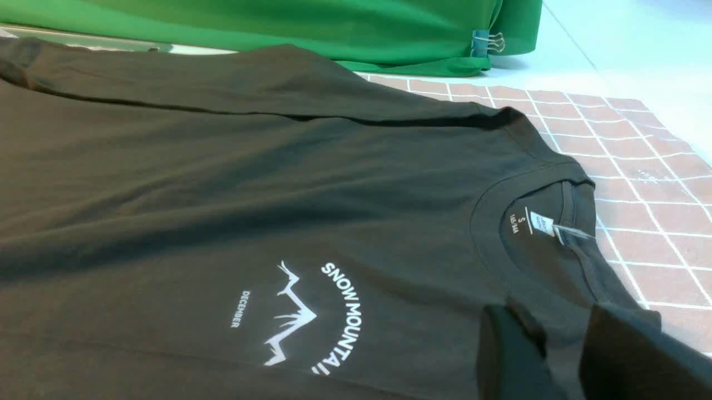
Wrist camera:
Point to the clip, then give the depth in inches. x=487, y=41, 26.3 in
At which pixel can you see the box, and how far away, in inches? This photo doesn't show any box.
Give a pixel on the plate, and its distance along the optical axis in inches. No plate in view, so I can't say.
What's the z-distance of point x=530, y=252 from the camera? Answer in a sentence. Measured from the camera, point x=530, y=252 is 14.3 in away.
